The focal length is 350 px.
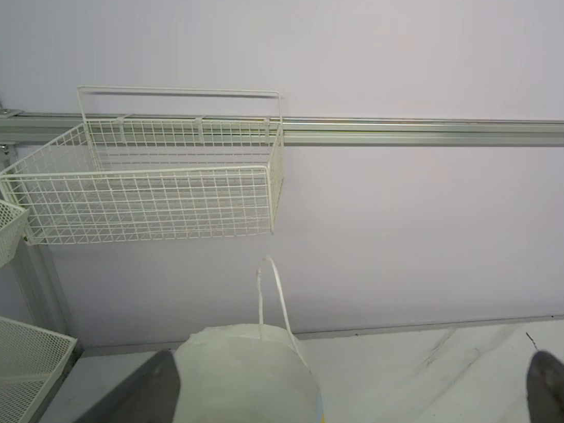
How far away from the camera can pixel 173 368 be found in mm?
105

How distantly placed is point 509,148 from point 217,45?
0.481 metres

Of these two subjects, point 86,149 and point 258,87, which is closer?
point 258,87

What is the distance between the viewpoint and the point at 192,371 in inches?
15.50

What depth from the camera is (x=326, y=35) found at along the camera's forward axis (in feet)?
1.519

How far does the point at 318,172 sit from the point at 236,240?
185 millimetres

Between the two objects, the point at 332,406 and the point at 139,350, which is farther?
the point at 139,350

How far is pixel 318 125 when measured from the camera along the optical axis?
503 mm

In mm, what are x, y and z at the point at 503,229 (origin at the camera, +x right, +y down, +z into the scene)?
(416, 34, 589)

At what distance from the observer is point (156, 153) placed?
56.5cm

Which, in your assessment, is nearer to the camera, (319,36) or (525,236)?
(319,36)

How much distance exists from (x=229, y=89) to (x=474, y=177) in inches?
16.55

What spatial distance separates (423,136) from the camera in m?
0.497

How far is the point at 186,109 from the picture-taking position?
0.532 metres

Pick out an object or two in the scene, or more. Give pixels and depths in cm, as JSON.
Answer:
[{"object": "paper bag", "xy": [245, 383], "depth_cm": 39.0}]

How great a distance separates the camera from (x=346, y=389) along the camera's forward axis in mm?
599

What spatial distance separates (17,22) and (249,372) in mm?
497

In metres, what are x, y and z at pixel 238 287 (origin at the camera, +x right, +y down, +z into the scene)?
(-0.072, 0.126, 0.685)
